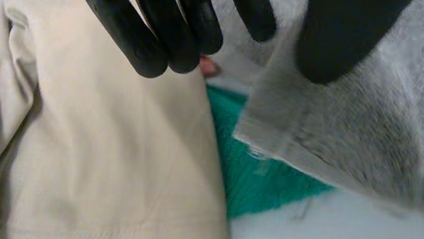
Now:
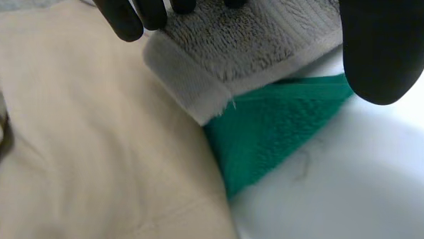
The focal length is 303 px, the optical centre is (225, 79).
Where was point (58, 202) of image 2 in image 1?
[73, 180]
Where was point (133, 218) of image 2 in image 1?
[137, 214]
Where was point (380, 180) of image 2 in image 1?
out of view
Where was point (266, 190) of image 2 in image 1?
[264, 222]
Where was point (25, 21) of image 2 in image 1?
out of view
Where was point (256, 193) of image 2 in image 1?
[254, 222]
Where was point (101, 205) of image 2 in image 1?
[110, 194]
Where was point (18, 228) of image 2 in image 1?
[37, 194]
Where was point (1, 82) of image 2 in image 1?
[36, 53]
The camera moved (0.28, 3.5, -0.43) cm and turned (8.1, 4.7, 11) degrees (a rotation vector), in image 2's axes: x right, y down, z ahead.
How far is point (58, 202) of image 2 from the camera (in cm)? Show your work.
In image 1: (73, 180)
Lens distortion: small
With the camera's turn undone = (73, 180) rotated by (-8.1, -4.7, -11) degrees = (58, 270)
Parallax in y = 270 - 202 = 68 px
Pixels from centre = 270 - 79 = 191 px
Depth = (focal length * move down - pixels from centre * move ahead) / parallax = (303 * 3.5 - 191 * (-0.43)) / 68 = (1060.5 - (-82.13)) / 68 = 1142.63 / 68 = 16.8 cm
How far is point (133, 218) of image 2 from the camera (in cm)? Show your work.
In image 1: (137, 214)
Lens distortion: small
With the camera's turn undone = (137, 214) rotated by (-8.1, -4.7, -11) degrees = (136, 292)
Parallax in y = 292 - 218 = 74 px
Pixels from centre = 292 - 79 = 213 px
Depth = (focal length * move down - pixels from centre * move ahead) / parallax = (303 * 3.5 - 213 * (-0.43)) / 74 = (1060.5 - (-91.59)) / 74 = 1152.09 / 74 = 15.6 cm
